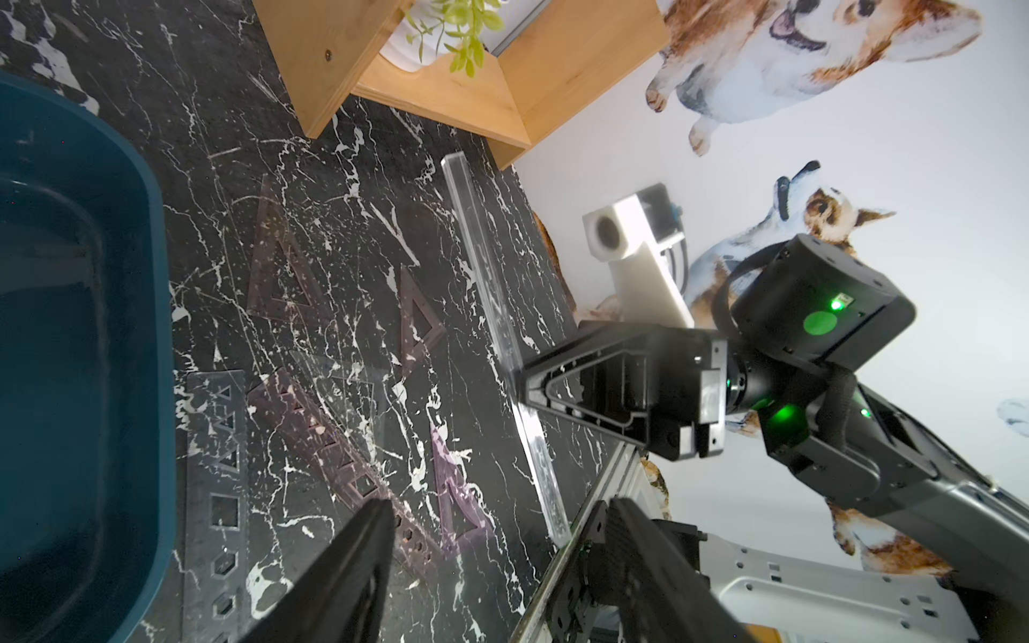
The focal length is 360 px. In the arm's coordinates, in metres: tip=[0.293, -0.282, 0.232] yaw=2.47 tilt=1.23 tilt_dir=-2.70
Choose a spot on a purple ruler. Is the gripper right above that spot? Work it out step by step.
Purple ruler: pixel (333, 446)
Spot straight below the gripper: (218, 534)
Error right in the image ~ 0.057 m
Error up in the image ~ 0.057 m
Image right, in the arm's axes = (cos(yaw), sin(yaw)) = (cos(2.47), sin(2.47)) = (-0.783, 0.622)
Image up, in the arm's axes = (-sin(yaw), cos(yaw)) = (-0.622, -0.783)
Move = error right * image right + error up * image up = 0.057 * (-0.783, 0.622) + 0.057 * (-0.622, -0.783) = (-0.080, -0.009) m
New position = tip + move = (0.293, -0.282) + (-0.080, -0.009) = (0.213, -0.291) m
Length of the move = sqrt((-0.080)**2 + (-0.009)**2) = 0.081 m
Lined up (within 0.02 m)? 0.081 >= 0.02, so no
